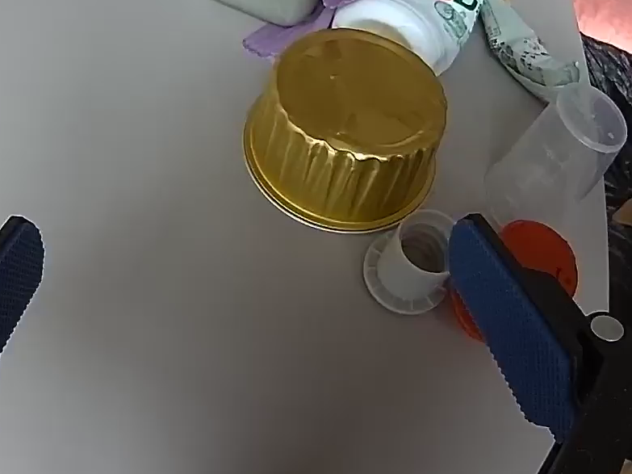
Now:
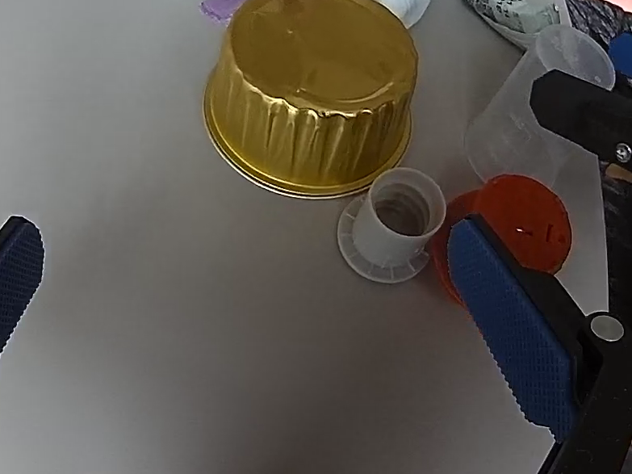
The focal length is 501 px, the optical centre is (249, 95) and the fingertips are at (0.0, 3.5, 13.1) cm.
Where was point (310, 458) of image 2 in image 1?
[324, 472]
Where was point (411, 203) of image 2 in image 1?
[433, 242]
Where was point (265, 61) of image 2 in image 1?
[309, 104]
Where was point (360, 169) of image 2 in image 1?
[388, 207]
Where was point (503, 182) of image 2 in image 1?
[518, 227]
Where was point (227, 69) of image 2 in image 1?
[271, 109]
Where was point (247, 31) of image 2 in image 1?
[292, 74]
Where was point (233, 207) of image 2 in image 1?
[266, 237]
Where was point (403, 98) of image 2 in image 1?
[432, 145]
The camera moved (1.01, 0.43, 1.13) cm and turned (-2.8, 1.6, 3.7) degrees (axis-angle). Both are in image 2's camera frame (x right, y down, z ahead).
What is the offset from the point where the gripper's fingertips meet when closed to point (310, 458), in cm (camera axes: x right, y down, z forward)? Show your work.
In image 1: (324, 472)
Lens distortion: too large to triangulate
Depth by eye ≈ 11.4 cm
Right of the camera ≈ 1.7 cm
Down from the camera ≈ 10.3 cm
From the fingertips = (right, down, depth) - fingertips = (1.7, 10.3, 11.4) - (0.0, 3.5, 13.1) = (1.7, 6.8, -1.7) cm
Between the fingers? no
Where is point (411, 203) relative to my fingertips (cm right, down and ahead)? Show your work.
In image 1: (433, 242)
Lens distortion: too large to triangulate
Depth by eye ≈ 15.1 cm
Right of the camera ≈ 5.1 cm
Down from the camera ≈ 3.5 cm
From the fingertips = (right, down, depth) - fingertips = (5.1, 3.5, 15.1) - (0.0, 3.5, 13.1) = (5.1, 0.0, 2.0) cm
Between the fingers? no
